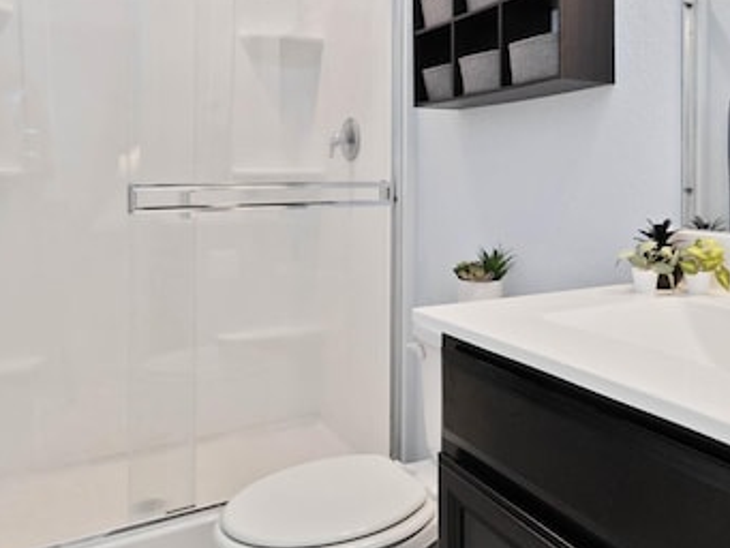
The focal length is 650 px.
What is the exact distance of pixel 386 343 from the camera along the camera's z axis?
2.19 meters

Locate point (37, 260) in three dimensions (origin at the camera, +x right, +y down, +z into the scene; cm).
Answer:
(-92, -5, 195)

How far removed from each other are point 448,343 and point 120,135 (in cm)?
128

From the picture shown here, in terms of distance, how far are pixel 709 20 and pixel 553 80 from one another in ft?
1.01

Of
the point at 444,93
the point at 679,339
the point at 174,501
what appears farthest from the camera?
the point at 174,501

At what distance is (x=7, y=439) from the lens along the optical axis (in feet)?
6.54

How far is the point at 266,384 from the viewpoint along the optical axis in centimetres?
215

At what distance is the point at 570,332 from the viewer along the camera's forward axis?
0.89 meters

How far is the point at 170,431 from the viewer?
79.2 inches

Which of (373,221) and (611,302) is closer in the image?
(611,302)

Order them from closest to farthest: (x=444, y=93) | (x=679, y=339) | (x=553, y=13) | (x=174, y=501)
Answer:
(x=679, y=339) < (x=553, y=13) < (x=444, y=93) < (x=174, y=501)

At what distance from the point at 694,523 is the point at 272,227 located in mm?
1601

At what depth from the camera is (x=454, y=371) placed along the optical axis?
3.32 ft

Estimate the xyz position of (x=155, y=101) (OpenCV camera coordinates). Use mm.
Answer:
(-595, -499, 1893)

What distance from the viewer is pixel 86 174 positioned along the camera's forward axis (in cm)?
190

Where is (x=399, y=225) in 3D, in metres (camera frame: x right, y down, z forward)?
(0.12, -0.16, 2.12)

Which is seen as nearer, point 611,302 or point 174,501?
point 611,302

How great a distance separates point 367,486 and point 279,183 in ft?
3.15

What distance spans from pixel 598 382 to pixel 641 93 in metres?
0.80

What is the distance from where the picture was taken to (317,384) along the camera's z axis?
2.21 metres

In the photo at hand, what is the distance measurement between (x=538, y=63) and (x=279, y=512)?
1.05 meters

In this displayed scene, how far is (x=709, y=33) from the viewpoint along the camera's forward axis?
113 cm

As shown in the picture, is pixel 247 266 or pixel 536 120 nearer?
pixel 536 120
